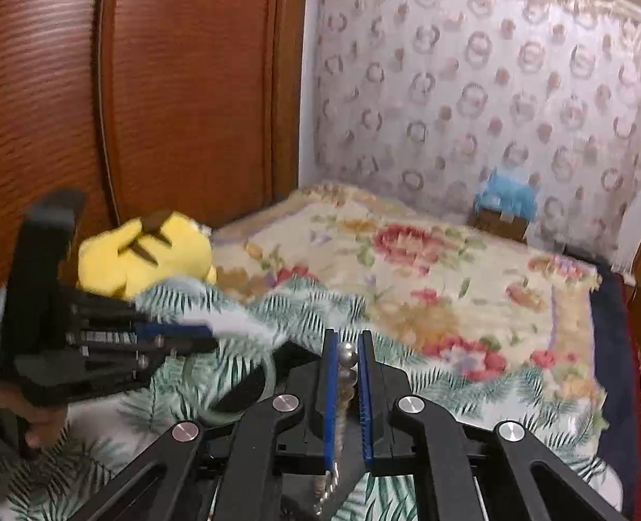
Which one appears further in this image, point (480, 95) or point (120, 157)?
point (480, 95)

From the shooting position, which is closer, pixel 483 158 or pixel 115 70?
pixel 115 70

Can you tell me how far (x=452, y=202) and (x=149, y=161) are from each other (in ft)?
5.739

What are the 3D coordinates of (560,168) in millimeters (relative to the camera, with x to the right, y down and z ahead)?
(1384, -545, 1437)

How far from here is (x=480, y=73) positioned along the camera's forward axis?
4.835 ft

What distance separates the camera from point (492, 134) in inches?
63.50

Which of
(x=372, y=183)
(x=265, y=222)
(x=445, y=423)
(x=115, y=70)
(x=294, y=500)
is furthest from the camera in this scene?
(x=372, y=183)

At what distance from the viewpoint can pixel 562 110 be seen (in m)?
1.286

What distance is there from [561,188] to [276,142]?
161.5cm

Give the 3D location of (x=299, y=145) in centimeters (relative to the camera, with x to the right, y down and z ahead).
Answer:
(-17.1, -86.4, 232.1)

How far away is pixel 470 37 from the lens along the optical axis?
1.391 m

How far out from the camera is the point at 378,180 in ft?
7.050

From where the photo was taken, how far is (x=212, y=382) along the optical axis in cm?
32.3

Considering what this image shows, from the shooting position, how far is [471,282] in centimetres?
95.7

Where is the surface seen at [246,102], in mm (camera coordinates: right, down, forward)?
(-297, -609, 1127)

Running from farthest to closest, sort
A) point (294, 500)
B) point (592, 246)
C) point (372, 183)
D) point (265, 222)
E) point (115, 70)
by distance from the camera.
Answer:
point (372, 183) → point (592, 246) → point (265, 222) → point (115, 70) → point (294, 500)

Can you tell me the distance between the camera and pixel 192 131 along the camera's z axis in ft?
3.168

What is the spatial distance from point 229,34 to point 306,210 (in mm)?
764

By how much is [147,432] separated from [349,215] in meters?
1.140

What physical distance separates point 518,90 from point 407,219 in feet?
3.636

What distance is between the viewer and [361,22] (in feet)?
5.472

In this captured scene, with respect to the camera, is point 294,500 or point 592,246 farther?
point 592,246

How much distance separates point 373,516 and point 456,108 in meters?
1.990
